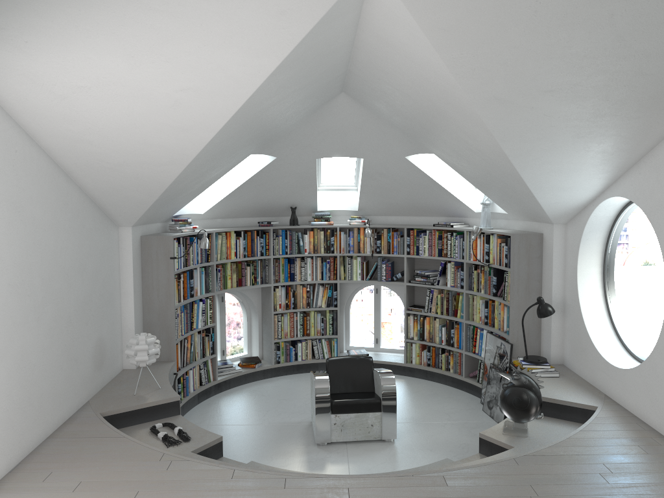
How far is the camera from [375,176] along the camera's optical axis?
7304mm

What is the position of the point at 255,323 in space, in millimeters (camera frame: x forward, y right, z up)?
(8071, -1070, -1285)

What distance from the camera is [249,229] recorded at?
7.53 meters

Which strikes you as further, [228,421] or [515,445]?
[228,421]

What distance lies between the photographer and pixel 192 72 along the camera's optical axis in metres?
3.40

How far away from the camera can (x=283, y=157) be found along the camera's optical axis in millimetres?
6755

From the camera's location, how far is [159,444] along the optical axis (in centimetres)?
456

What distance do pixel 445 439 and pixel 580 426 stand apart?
1.70 metres

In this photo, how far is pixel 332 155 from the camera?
699 cm

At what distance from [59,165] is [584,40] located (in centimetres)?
381

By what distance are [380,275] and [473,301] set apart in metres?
1.37

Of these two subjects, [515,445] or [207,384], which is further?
[207,384]

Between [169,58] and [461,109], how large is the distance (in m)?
1.97

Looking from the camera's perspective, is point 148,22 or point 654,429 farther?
point 654,429

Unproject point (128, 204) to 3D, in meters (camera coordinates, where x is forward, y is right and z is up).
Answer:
(5.29, -1.88, 0.25)

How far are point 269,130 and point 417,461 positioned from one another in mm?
3401

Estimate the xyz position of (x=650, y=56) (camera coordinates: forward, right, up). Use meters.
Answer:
(3.31, 1.83, 1.01)

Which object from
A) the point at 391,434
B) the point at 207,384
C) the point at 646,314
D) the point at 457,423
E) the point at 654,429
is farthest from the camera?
the point at 646,314

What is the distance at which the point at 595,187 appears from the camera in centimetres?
507

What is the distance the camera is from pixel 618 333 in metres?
5.42

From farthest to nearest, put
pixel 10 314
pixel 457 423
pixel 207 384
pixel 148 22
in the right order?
1. pixel 207 384
2. pixel 457 423
3. pixel 10 314
4. pixel 148 22

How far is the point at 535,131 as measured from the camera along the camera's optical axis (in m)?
4.11

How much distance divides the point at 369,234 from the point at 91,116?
4367 millimetres
